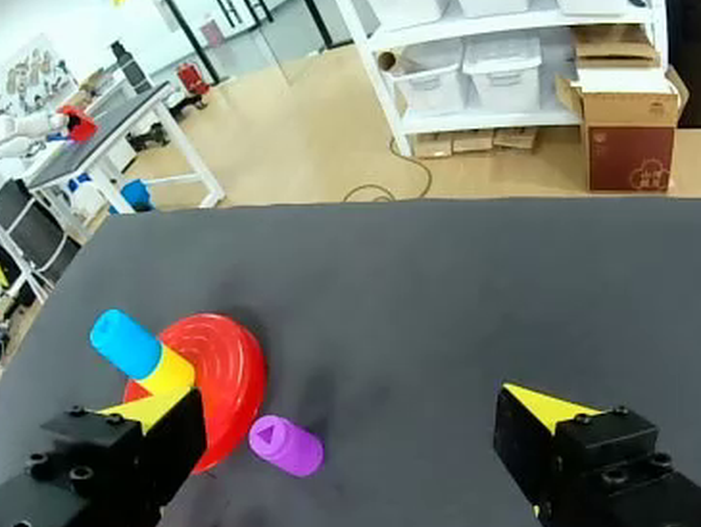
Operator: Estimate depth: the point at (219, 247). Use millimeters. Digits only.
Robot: 523
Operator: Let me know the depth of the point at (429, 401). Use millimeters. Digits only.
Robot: 286
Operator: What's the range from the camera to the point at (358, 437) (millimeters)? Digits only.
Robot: 289
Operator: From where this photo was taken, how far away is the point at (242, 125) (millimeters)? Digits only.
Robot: 2926
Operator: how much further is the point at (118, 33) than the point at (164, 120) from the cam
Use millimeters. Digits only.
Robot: 1884
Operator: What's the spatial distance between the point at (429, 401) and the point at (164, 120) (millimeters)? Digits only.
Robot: 2062
